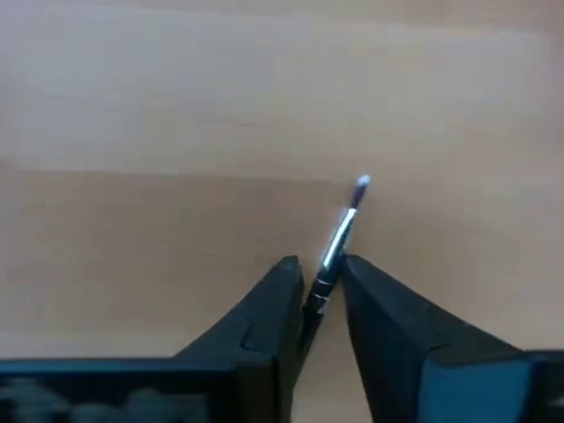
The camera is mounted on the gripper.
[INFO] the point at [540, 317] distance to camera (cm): 10.3
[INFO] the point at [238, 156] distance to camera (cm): 9.9
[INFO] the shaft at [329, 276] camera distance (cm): 10.1
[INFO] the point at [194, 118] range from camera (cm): 9.7
